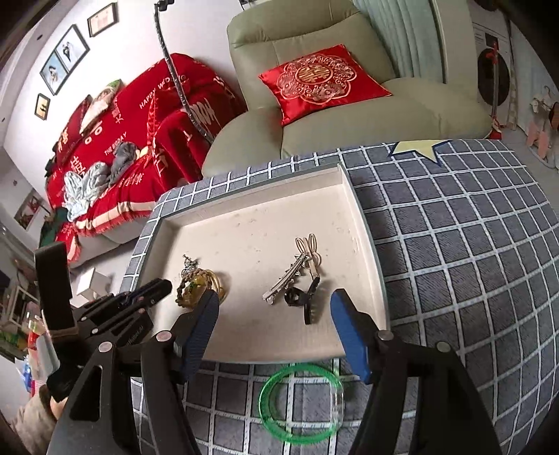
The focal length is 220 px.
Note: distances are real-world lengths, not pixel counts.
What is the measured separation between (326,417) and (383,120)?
0.64 metres

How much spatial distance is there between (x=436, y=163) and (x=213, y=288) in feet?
1.13

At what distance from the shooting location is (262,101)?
0.87 meters

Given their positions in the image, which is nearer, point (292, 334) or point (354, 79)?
point (292, 334)

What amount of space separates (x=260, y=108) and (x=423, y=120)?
2.156 feet

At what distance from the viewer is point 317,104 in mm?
603

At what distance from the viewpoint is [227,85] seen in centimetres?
114.5

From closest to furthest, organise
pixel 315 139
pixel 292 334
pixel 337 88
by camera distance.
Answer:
pixel 292 334
pixel 315 139
pixel 337 88

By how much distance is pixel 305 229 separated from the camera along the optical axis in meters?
0.24

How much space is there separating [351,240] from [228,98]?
1300 millimetres

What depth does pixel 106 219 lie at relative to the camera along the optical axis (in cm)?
98.8

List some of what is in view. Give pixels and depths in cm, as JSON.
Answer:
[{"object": "tray", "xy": [363, 224], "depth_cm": 18.6}]

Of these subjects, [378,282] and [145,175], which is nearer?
[378,282]

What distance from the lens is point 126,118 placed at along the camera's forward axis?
108.5cm

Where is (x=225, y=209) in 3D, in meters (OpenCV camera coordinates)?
(-0.070, -0.043, 0.305)

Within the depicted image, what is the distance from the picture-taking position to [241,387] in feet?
0.55

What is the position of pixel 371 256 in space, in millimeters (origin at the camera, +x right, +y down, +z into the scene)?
(86, 15, 174)

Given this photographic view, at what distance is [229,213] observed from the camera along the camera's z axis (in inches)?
12.09
